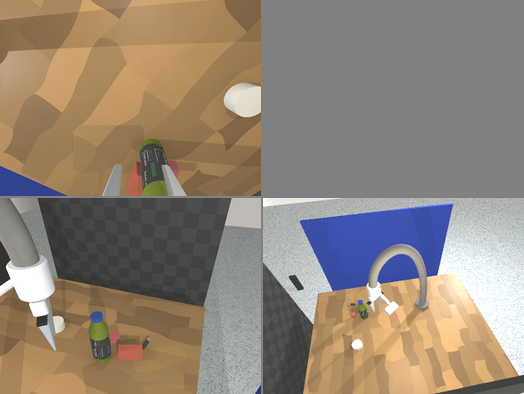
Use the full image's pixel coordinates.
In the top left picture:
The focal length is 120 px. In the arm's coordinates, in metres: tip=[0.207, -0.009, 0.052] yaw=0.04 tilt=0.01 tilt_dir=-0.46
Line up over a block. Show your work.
Block: at (135, 181)
Going straight down, the gripper lands at: (136, 107)
Error right in the image ≈ -0.002 m
Error up in the image ≈ -0.166 m
Image right, in the arm's axes = (cos(yaw), sin(yaw)) = (cos(0.04), sin(0.04)) = (0.999, 0.040)
Image up, in the arm's axes = (-sin(yaw), cos(yaw)) = (-0.040, 0.999)
Move = error right × image right + error up × image up = -0.002 × (0.999, 0.040) + (-0.166) × (-0.040, 0.999) = (0.005, -0.166) m
Goal = tip + move = (0.207, -0.009) + (0.005, -0.166) = (0.212, -0.175) m
Distance to move = √(0.005² + (-0.166)²) = 0.166 m
Lined up before the move (within 0.02 m)? 0.166 ≥ 0.02, so no
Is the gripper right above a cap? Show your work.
Cap: at (244, 99)
Going straight down, the gripper lands at: (136, 107)
Error right in the image ≈ 0.184 m
Error up in the image ≈ 0.026 m
Image right, in the arm's axes = (cos(yaw), sin(yaw)) = (cos(0.04), sin(0.04)) = (0.999, 0.040)
Image up, in the arm's axes = (-sin(yaw), cos(yaw)) = (-0.040, 0.999)
Move = error right × image right + error up × image up = 0.184 × (0.999, 0.040) + 0.026 × (-0.040, 0.999) = (0.183, 0.033) m
Goal = tip + move = (0.207, -0.009) + (0.183, 0.033) = (0.390, 0.024) m
Distance to move = √(0.183² + 0.033²) = 0.186 m
Lined up (within 0.02 m)? 0.186 ≥ 0.02, so no
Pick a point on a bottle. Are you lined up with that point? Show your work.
Bottle: at (153, 167)
Going straight down, the gripper lands at: (136, 107)
Error right in the image ≈ 0.027 m
Error up in the image ≈ -0.079 m
Image right, in the arm's axes = (cos(yaw), sin(yaw)) = (cos(0.04), sin(0.04)) = (0.999, 0.040)
Image up, in the arm's axes = (-sin(yaw), cos(yaw)) = (-0.040, 0.999)
Move = error right × image right + error up × image up = 0.027 × (0.999, 0.040) + (-0.079) × (-0.040, 0.999) = (0.030, -0.078) m
Goal = tip + move = (0.207, -0.009) + (0.030, -0.078) = (0.237, -0.087) m
Distance to move = √(0.030² + (-0.078)²) = 0.084 m
Lined up (within 0.02 m)? 0.084 ≥ 0.02, so no
